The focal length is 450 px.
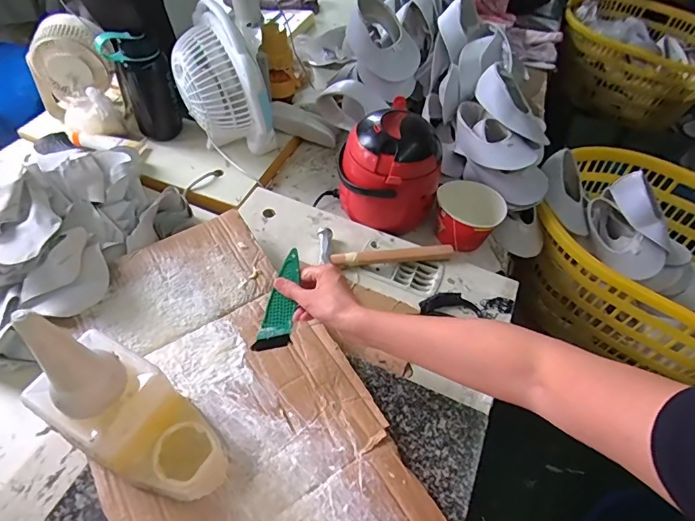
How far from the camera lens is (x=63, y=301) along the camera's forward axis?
2.139ft

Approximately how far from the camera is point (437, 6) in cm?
107.0

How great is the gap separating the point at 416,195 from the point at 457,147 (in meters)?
0.208

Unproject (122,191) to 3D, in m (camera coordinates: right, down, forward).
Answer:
(-0.391, -0.121, 0.778)

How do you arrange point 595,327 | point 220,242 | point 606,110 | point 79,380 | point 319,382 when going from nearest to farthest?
point 79,380, point 319,382, point 220,242, point 595,327, point 606,110

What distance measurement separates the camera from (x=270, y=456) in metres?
0.564

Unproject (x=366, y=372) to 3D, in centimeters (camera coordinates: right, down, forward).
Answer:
(2.8, 16.3, 65.0)

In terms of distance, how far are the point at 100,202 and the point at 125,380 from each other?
380mm

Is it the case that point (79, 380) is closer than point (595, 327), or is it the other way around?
point (79, 380)

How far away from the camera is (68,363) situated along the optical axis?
1.380 ft

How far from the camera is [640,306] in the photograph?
822mm

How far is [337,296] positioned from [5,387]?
511 mm

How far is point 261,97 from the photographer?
2.726ft

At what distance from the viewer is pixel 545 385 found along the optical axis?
38.2 cm

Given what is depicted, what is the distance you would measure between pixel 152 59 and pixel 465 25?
67.9 cm

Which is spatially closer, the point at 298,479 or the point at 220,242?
the point at 298,479

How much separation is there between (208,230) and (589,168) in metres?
0.951

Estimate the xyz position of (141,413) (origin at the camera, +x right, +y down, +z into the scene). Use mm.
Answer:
(-226, 168, 490)

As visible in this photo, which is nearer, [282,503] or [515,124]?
[282,503]

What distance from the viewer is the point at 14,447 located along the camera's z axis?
1.937 ft

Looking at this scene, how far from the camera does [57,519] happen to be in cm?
51.6

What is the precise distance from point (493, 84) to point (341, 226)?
40.6 centimetres

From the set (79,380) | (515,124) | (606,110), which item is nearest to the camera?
(79,380)
